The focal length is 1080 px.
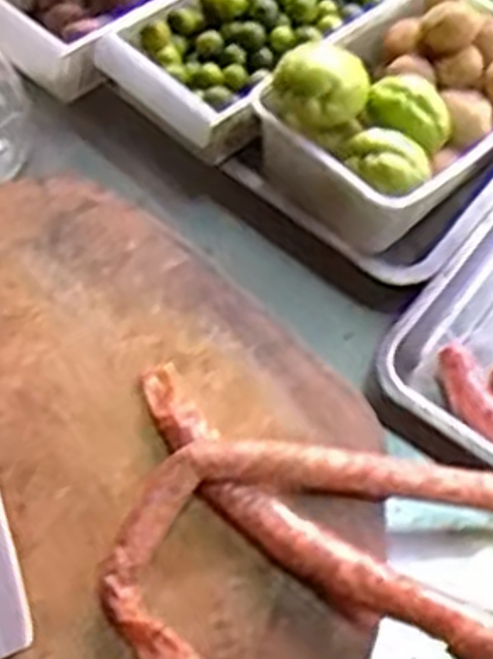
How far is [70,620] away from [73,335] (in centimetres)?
18.4

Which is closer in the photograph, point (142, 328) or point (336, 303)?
point (142, 328)

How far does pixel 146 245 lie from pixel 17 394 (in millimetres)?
133

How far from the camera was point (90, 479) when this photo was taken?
2.271ft

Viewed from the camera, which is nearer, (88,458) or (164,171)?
(88,458)

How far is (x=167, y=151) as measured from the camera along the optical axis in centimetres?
87.1

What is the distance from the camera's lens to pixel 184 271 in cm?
75.4

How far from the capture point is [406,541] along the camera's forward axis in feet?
2.55

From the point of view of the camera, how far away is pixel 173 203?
2.949 ft

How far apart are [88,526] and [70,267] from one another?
184mm

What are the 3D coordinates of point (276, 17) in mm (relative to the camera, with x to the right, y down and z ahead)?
(23, -248, 840)

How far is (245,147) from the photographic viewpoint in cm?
85.0

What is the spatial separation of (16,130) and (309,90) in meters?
0.25

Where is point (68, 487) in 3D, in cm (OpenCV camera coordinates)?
(-10.8, 9.5, 69.0)

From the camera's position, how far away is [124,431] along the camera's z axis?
706 millimetres

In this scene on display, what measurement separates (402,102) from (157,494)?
33.2cm

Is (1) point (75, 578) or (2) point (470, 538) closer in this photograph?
(1) point (75, 578)

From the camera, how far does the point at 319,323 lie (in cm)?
86.7

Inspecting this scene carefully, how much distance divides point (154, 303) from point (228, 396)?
0.08 m

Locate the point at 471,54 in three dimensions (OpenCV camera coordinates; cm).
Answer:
(18.3, -22.2, 84.9)

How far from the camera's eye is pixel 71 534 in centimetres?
68.0

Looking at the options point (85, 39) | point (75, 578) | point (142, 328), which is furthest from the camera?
point (85, 39)

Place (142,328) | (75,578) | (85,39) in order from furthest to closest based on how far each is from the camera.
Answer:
(85,39), (142,328), (75,578)
